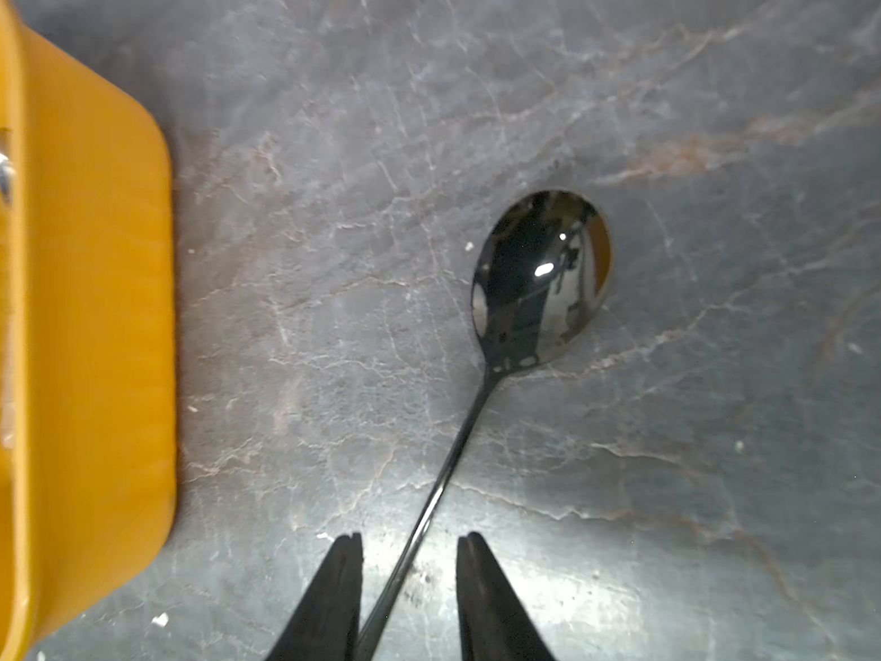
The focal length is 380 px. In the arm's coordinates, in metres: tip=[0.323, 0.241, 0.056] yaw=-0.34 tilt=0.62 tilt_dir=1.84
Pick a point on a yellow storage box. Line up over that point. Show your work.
Yellow storage box: at (34, 285)
Spot straight below the gripper: (459, 491)
Offset right in the picture ≈ -0.126 m
Offset up in the picture ≈ 0.066 m
Picture right, in the arm's axes = (cos(yaw), sin(yaw)) = (cos(-0.34), sin(-0.34)) = (0.943, -0.333)
Picture up, in the arm's axes = (-sin(yaw), cos(yaw)) = (0.333, 0.943)
Move = offset right · picture right + offset up · picture up = -0.126 · (0.943, -0.333) + 0.066 · (0.333, 0.943) = (-0.097, 0.104) m
Target = tip + move = (0.323, 0.241) + (-0.097, 0.104) = (0.226, 0.345) m
Length of the move = √((-0.097)² + 0.104²) = 0.142 m
Lined up already (within 0.02 m)? 0.142 ≥ 0.02, so no
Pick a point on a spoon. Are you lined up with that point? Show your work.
Spoon: at (545, 257)
Spot straight below the gripper: (459, 491)
Offset right in the picture ≈ 0.031 m
Offset up in the picture ≈ 0.072 m
Picture right, in the arm's axes = (cos(yaw), sin(yaw)) = (cos(-0.34), sin(-0.34)) = (0.943, -0.333)
Picture up, in the arm's axes = (-sin(yaw), cos(yaw)) = (0.333, 0.943)
Move = offset right · picture right + offset up · picture up = 0.031 · (0.943, -0.333) + 0.072 · (0.333, 0.943) = (0.053, 0.058) m
Target = tip + move = (0.323, 0.241) + (0.053, 0.058) = (0.376, 0.299) m
Length of the move = √(0.053² + 0.058²) = 0.079 m
Lined up (within 0.02 m)? 0.079 ≥ 0.02, so no
